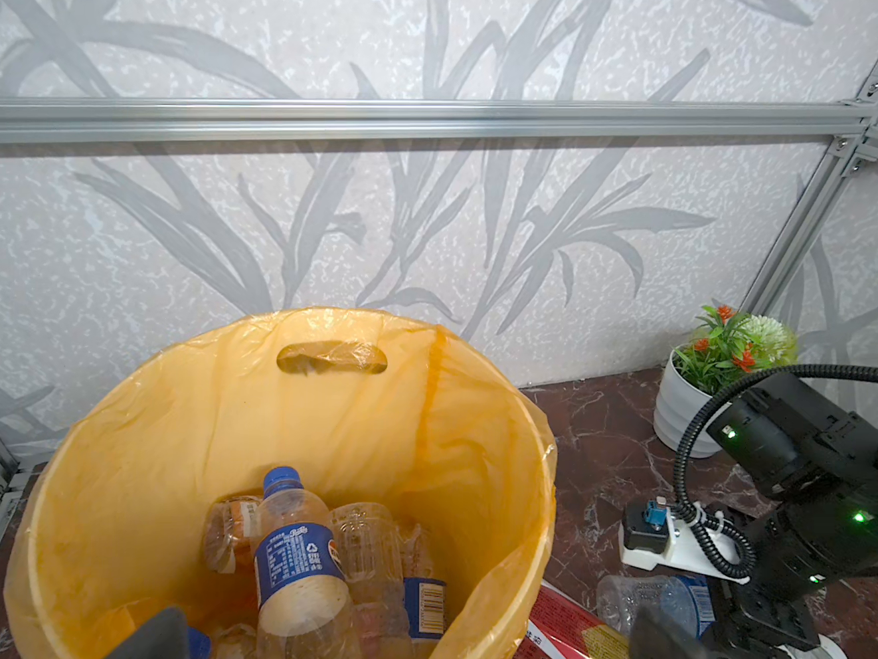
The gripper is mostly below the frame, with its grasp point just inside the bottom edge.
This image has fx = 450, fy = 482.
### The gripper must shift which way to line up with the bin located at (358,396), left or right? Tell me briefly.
The bin lies to the gripper's left.

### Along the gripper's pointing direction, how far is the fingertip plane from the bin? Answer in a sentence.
Ignoring sideways offset, the bin is ahead of the fingertips along the gripper's pointing direction by 27.3 cm.

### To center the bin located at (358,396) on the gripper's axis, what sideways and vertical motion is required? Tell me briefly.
Move 3.7 cm left and 9.4 cm down.

